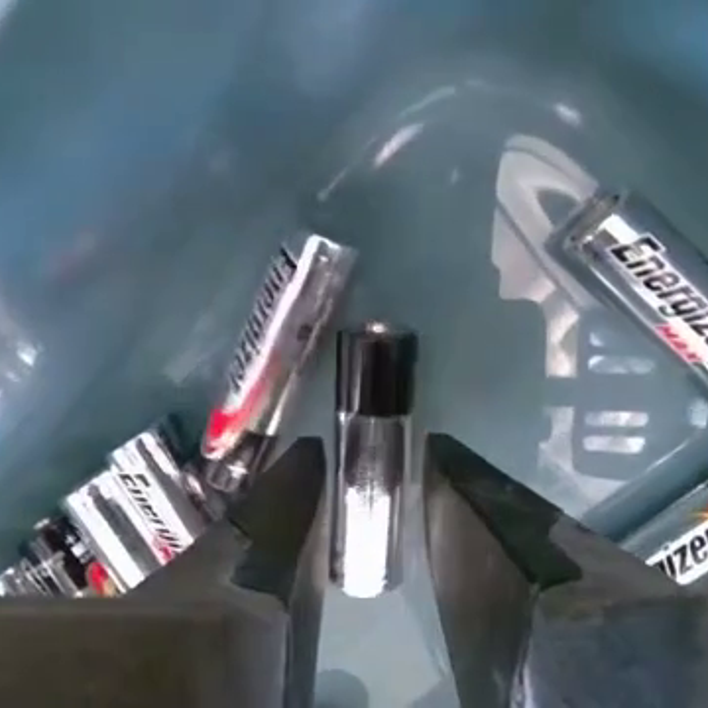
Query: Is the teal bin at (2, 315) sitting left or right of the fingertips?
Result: Left
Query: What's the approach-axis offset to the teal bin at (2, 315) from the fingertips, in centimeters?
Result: 3.4 centimeters
